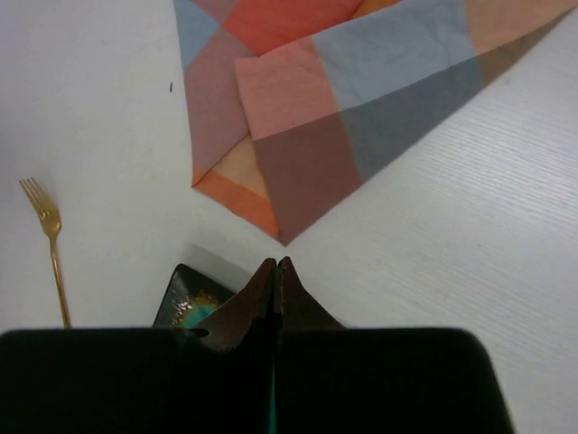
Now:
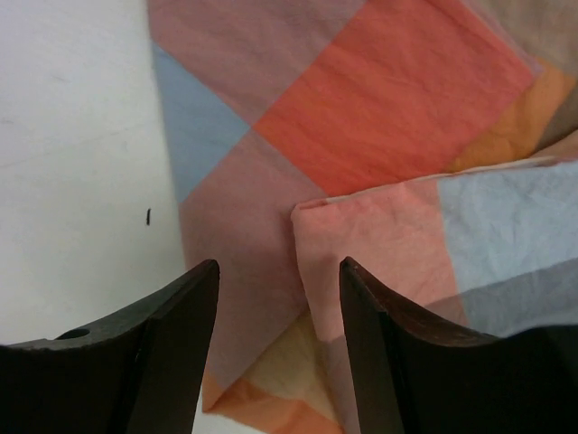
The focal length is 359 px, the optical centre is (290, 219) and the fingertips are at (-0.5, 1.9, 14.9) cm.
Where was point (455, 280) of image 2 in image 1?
[336, 103]
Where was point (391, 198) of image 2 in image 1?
[287, 51]
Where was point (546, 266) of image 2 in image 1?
[395, 90]
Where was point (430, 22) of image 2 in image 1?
out of view
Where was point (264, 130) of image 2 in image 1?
[227, 26]
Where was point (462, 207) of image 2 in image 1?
[329, 52]
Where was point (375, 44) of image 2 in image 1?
out of view
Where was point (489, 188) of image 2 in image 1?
[341, 36]
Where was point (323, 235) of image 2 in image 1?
[251, 77]
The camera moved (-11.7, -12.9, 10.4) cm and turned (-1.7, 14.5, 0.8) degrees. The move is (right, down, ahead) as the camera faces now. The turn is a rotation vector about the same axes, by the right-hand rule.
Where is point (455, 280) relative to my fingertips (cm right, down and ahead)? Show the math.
Match in image 1: (336, 103)
Lens distortion: small
Without the rotation = (336, 103) rotated by (1.7, -14.5, -0.8) degrees = (243, 91)
Shift in x = 243 - 455 = -212 px
Pixels from centre = 243 - 290 = -47 px
Depth = (focal length · move right - pixels from centre · move ahead) / shift = (359 · (-11.7) - (-47) · 10.4) / (-212) = (-4200.3 - (-488.8)) / (-212) = -3711.5 / (-212) = 17.5 cm
Right of the camera = (x - centre x) · depth / focal length = (455 - 290) · 17.5 / 359 = 8.0 cm
Down from the camera = (y - centre y) · depth / focal length = (280 - 219) · 17.5 / 359 = 3.0 cm
From the fingertips = (right, down, depth) - fingertips = (8.0, 3.0, 17.5) - (-0.5, 1.9, 14.9) = (8.5, 1.1, 2.6) cm
Between the fingers? no
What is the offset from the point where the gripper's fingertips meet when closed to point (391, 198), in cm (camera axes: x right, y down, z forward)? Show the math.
Match in image 1: (287, 51)
Lens distortion: small
Without the rotation = (287, 51) rotated by (1.7, -14.5, -0.8) degrees = (191, 32)
Shift in x = 191 - 391 = -200 px
Pixels from centre = 191 - 290 = -99 px
Depth = (focal length · move right - pixels from centre · move ahead) / shift = (359 · (-11.7) - (-99) · 10.4) / (-200) = (-4200.3 - (-1029.6)) / (-200) = -3170.7 / (-200) = 15.9 cm
Right of the camera = (x - centre x) · depth / focal length = (391 - 290) · 15.9 / 359 = 4.5 cm
Down from the camera = (y - centre y) · depth / focal length = (198 - 219) · 15.9 / 359 = -0.9 cm
From the fingertips = (right, down, depth) - fingertips = (4.5, -0.9, 15.9) - (-0.5, 1.9, 14.9) = (5.0, -2.8, 1.0) cm
Between the fingers? no
